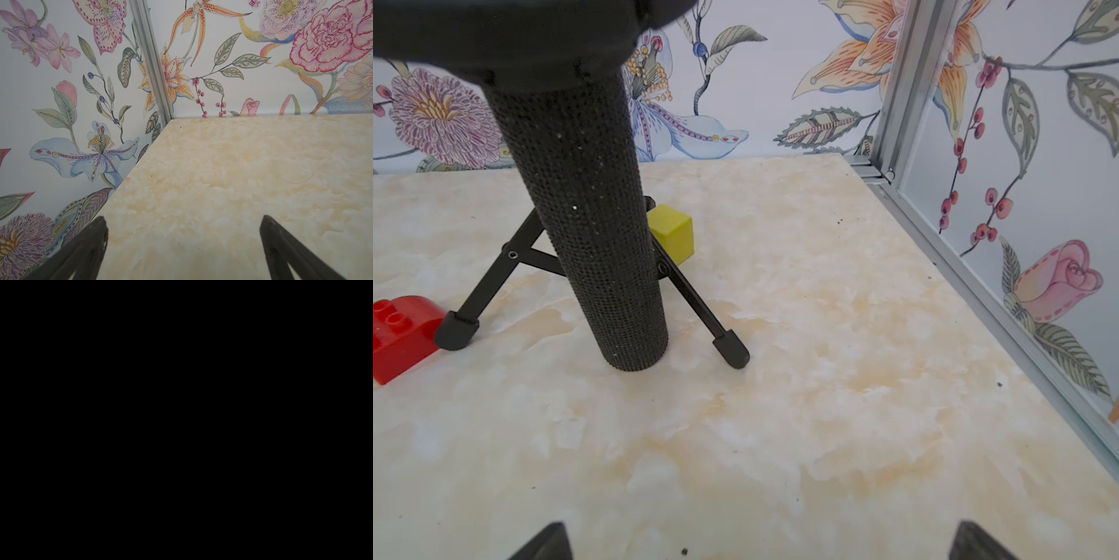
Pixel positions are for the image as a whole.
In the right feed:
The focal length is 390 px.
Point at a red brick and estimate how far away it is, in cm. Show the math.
Pixel: (384, 334)
Opposite edges: (374, 303), (414, 365)
Size in pixels = √((414 - 374)² + (365 - 303)²) = 74 px
Actual size ≈ 3.8 cm
Depth = focal length × actual size / size in pixels = 390 × 3.8 / 74 = 20.0 cm
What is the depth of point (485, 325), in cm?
23.9
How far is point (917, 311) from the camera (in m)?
0.273
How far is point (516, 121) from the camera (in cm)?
10.9
